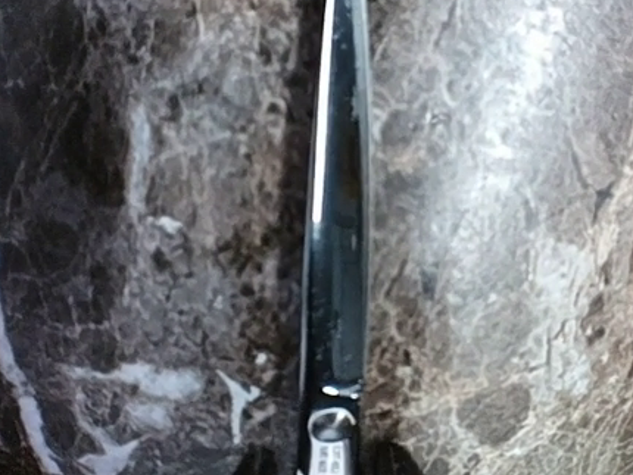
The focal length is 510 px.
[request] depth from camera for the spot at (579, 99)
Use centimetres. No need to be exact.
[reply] ~7 centimetres
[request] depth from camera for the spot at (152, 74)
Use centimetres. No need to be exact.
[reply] ~7 centimetres
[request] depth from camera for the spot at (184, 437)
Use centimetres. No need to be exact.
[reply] ~9 centimetres
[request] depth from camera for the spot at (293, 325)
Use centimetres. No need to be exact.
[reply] ~8 centimetres
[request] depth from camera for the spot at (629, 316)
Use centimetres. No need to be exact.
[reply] ~9 centimetres
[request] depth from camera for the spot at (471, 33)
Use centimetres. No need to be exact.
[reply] ~7 centimetres
